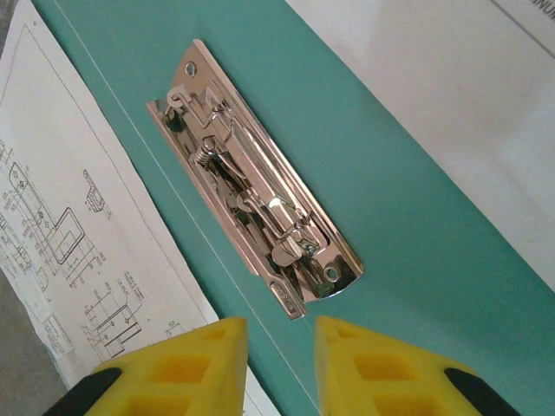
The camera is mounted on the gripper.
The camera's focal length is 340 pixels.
Seen from the wrist camera, the teal folder near (444, 285) is offset from the fingertips by 4.5 centimeters to the right.
The metal clip near (282, 233) lies ahead of the gripper tips, along the gripper axis, by 3.3 centimeters.
Counting only the direction the gripper points, the teal folder near (444, 285) is ahead of the jaw tips by 0.6 centimeters.
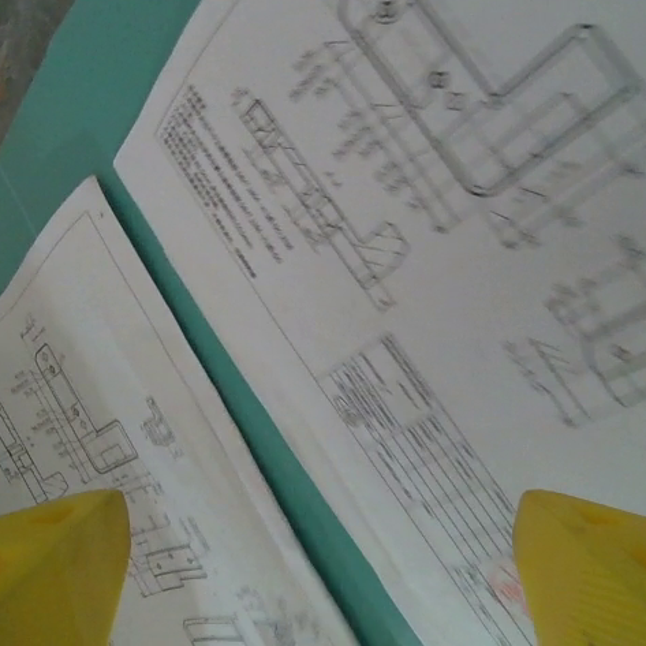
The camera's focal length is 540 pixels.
Seen from the wrist camera, the top sheet near (456, 223) is offset from the fingertips by 3.6 centimeters to the right.
The top sheet near (456, 223) lies ahead of the gripper tips, along the gripper axis, by 6.9 centimeters.
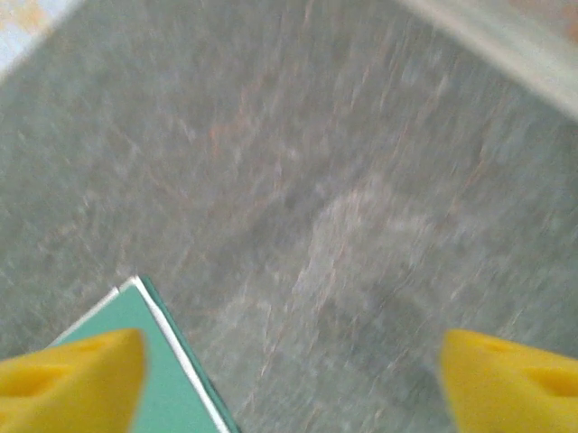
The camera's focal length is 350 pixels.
Seen from the wrist camera, the teal folder near (181, 401) is offset from the fingertips by 9.0 centimeters to the left.
The teal folder near (181, 401) lies ahead of the gripper tips, along the gripper axis, by 11.9 centimeters.
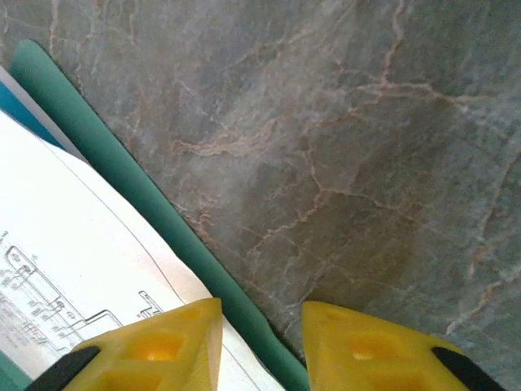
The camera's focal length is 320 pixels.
Seen from the wrist camera, the teal folder near (33, 68) is offset from the fingertips by 6.6 centimeters to the left.
The teal folder near (33, 68) lies ahead of the gripper tips, along the gripper axis, by 2.8 centimeters.
